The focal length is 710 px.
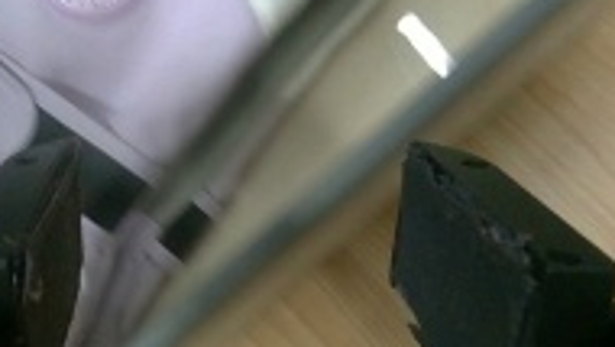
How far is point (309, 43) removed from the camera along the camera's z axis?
0.742 ft

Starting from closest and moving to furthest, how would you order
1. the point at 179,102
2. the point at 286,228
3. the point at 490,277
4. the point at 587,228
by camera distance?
the point at 490,277 < the point at 286,228 < the point at 179,102 < the point at 587,228

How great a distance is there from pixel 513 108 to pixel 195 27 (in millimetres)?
106

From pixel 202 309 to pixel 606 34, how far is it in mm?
168

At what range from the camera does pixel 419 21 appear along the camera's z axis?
244 mm

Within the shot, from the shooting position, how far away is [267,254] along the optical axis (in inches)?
5.48

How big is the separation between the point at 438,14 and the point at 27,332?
0.658ft

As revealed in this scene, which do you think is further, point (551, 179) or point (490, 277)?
point (551, 179)

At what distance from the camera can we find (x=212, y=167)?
21.5cm

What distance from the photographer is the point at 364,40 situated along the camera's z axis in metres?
0.243

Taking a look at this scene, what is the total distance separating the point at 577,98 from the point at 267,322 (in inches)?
4.61

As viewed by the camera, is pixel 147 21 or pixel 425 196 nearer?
pixel 425 196

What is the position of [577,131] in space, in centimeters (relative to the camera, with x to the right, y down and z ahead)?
(7.9, -1.3, 23.1)

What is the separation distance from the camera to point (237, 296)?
139mm

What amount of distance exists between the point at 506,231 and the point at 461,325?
15 millimetres

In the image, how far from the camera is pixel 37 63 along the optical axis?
0.173m

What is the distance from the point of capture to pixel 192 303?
0.135 meters

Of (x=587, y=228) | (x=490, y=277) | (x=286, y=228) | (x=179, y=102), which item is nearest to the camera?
(x=490, y=277)

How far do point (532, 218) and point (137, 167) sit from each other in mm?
110

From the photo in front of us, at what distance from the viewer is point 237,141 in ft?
0.721

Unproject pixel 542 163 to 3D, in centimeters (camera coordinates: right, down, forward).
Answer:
(6.8, -0.3, 22.9)

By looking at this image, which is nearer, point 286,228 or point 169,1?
point 286,228

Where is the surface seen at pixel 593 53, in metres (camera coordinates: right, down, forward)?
(0.086, -0.037, 0.238)
